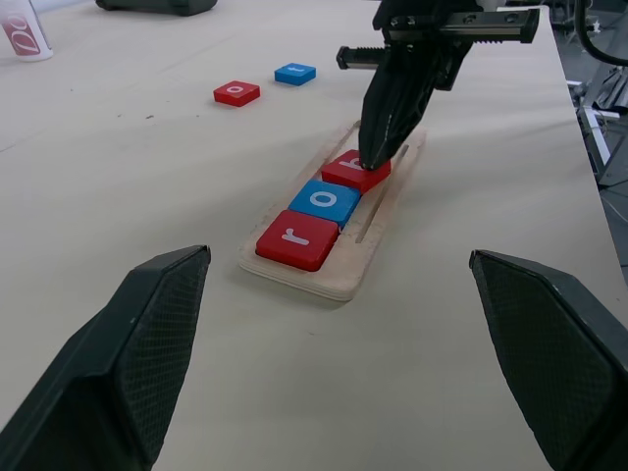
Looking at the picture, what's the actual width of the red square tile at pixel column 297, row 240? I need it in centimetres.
3.5 centimetres
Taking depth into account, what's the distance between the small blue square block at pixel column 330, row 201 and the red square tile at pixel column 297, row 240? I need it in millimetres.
36 millimetres
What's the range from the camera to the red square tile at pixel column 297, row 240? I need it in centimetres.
19.2 centimetres
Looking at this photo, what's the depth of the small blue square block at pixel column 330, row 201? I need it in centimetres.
21.5 centimetres
